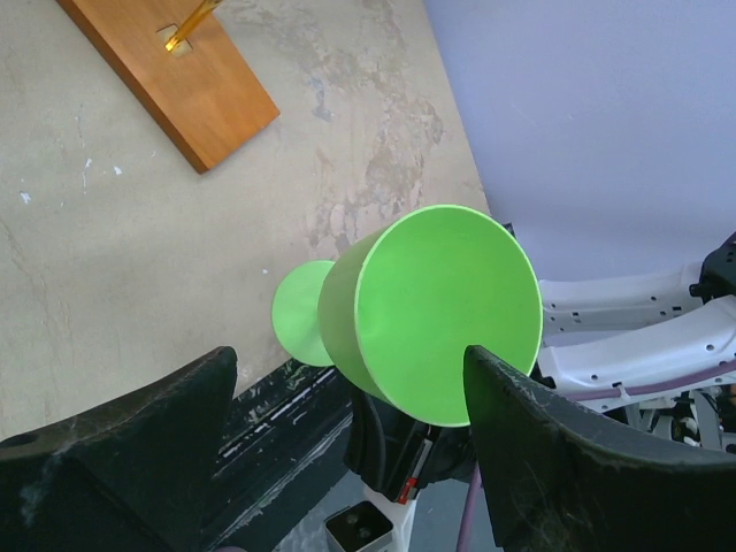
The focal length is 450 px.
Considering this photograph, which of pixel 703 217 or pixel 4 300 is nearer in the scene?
pixel 4 300

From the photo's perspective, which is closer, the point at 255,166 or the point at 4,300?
the point at 4,300

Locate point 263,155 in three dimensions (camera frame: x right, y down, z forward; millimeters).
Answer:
(-121, -137, 491)

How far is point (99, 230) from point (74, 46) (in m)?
0.154

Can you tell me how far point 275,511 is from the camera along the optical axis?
440 mm

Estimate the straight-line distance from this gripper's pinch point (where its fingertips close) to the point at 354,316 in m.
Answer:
0.013

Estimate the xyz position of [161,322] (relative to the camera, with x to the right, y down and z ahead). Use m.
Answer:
(-0.186, 0.037, 0.389)

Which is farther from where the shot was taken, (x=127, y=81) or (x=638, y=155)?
(x=638, y=155)

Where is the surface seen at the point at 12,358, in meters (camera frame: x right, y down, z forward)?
(-0.254, 0.055, 0.311)

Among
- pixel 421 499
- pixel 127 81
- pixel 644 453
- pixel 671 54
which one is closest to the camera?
pixel 644 453

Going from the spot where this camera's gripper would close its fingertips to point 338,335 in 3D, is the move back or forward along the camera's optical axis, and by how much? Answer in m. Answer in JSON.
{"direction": "forward", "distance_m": 0.022}

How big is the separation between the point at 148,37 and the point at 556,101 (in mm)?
630

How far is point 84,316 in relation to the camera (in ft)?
1.137

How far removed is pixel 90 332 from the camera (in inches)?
13.70

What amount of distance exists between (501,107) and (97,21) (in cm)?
65.3

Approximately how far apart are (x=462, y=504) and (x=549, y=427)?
0.641m

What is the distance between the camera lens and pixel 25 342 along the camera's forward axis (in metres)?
0.318

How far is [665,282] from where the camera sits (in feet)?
1.524

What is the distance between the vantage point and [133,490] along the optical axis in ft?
0.266

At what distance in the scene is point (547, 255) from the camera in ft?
2.879

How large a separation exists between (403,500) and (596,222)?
2.173 ft

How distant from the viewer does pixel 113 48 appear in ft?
1.204

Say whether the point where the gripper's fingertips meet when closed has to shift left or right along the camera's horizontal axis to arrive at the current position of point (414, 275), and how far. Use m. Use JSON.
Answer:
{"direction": "right", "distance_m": 0.028}

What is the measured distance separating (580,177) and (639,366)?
1.593ft

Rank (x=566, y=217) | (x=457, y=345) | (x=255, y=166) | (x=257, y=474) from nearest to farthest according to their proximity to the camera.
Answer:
1. (x=457, y=345)
2. (x=257, y=474)
3. (x=255, y=166)
4. (x=566, y=217)

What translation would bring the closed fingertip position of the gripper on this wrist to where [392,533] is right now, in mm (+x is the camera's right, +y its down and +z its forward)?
(22, 160, 176)

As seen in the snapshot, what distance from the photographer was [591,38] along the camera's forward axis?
27.06 inches
